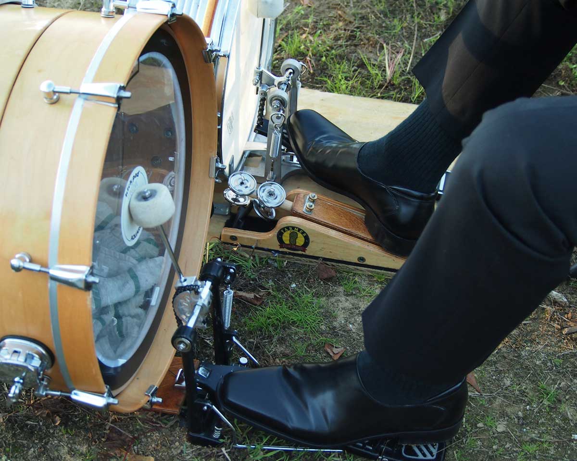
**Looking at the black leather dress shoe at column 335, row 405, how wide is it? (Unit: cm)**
Just about 10.5cm.

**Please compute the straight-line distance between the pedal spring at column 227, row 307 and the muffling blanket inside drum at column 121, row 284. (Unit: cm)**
Roughly 14.2cm.

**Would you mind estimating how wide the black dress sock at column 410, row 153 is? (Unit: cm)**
10.3cm, roughly.

